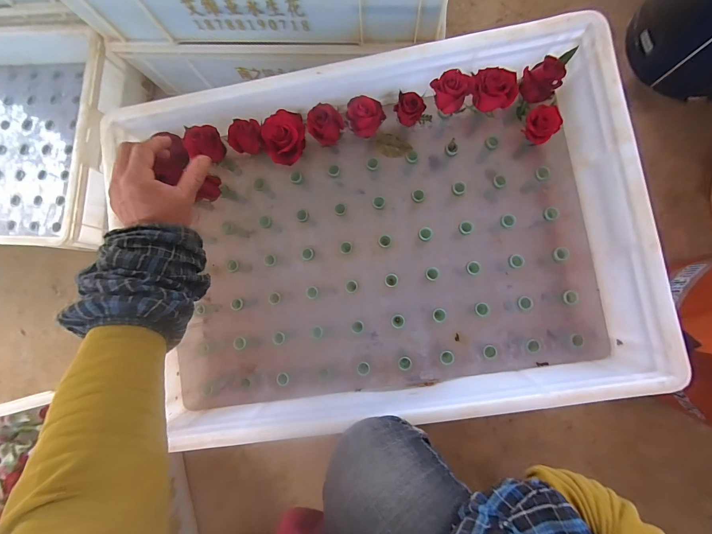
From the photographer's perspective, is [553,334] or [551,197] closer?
[553,334]

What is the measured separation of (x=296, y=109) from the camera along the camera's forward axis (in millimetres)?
438

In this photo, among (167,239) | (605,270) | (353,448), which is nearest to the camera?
(353,448)

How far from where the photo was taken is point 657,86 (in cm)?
63.6

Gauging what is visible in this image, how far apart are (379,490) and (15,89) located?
3.542ft

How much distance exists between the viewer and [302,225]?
0.519 metres

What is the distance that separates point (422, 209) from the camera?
516mm

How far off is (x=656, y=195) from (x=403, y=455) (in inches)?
30.81

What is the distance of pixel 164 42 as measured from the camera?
58.0 cm

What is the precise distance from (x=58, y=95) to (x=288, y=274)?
695 millimetres

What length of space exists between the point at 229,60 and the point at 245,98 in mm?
285

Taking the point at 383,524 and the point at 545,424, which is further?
the point at 545,424

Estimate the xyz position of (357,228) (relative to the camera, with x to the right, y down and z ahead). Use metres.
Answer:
(0.002, -0.063, 0.513)

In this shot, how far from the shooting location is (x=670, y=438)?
59.7 cm

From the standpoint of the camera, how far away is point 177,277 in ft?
1.056

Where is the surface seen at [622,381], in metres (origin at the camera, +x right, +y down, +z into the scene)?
(0.287, 0.123, 0.339)

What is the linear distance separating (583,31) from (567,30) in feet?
0.066

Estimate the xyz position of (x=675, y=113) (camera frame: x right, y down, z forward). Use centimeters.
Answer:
(65.3, -31.5, 64.0)

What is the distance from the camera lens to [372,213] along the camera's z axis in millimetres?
513

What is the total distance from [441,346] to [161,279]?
34.1 cm

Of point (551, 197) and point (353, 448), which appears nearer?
point (353, 448)

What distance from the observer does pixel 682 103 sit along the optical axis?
63.4 centimetres

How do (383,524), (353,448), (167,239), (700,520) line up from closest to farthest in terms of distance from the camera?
(383,524) → (353,448) → (167,239) → (700,520)
